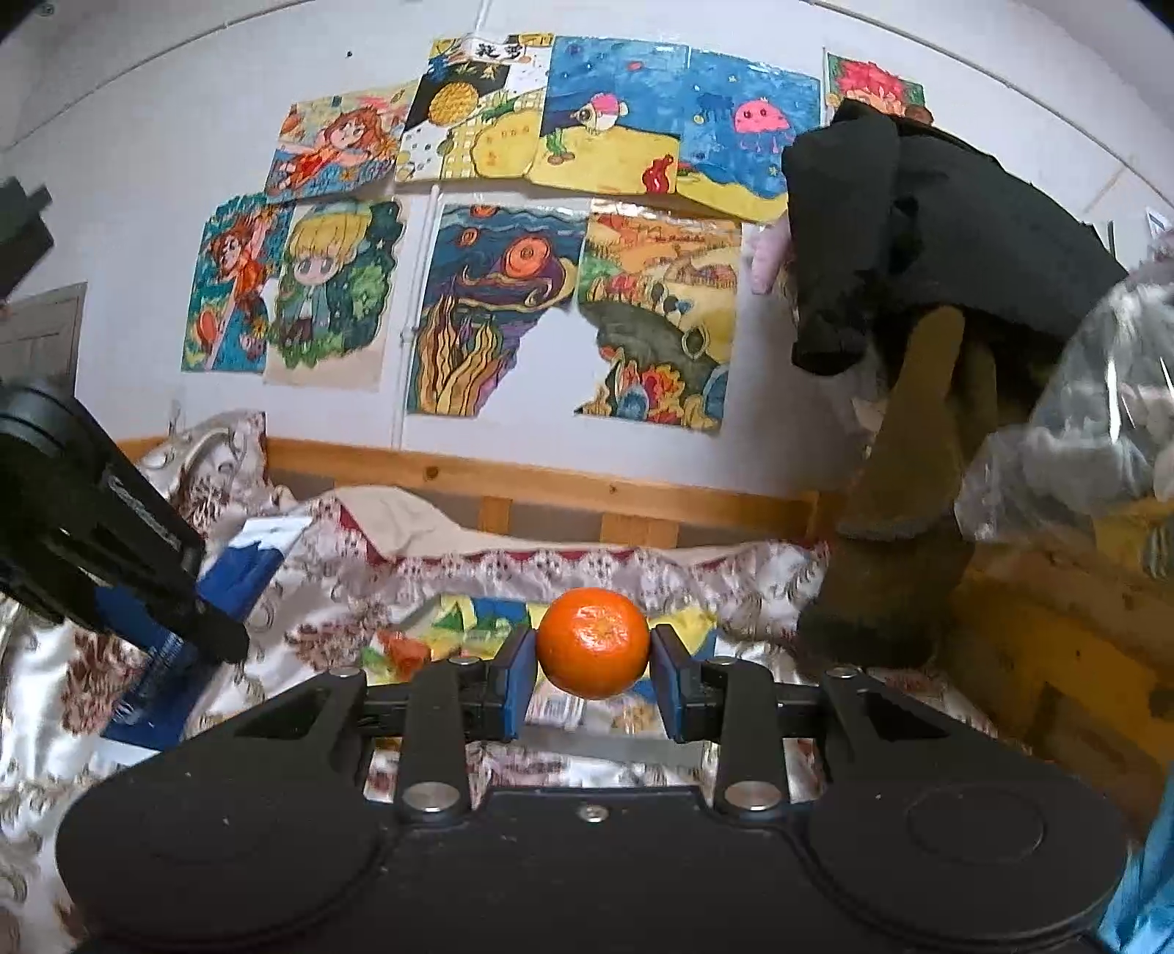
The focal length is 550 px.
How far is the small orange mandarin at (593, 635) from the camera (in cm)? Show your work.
Real size ≈ 3.0 cm
Edges: (593, 587), (593, 700)
Apparent size = 700 - 587 = 113 px
Depth = focal length · real size / apparent size = 550 · 3.0 / 113 = 14.6 cm
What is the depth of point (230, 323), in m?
0.88
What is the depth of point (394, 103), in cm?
79.5
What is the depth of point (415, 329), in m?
0.87
